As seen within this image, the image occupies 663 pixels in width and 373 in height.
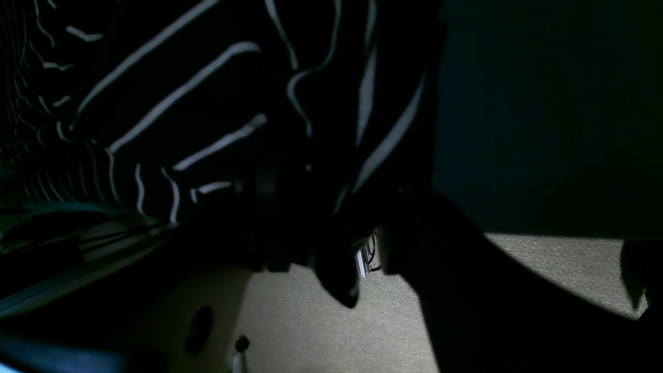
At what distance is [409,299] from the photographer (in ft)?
3.25

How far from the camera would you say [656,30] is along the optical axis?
7.3cm

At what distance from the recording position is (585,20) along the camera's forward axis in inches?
3.20

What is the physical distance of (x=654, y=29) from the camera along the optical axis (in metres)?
0.07
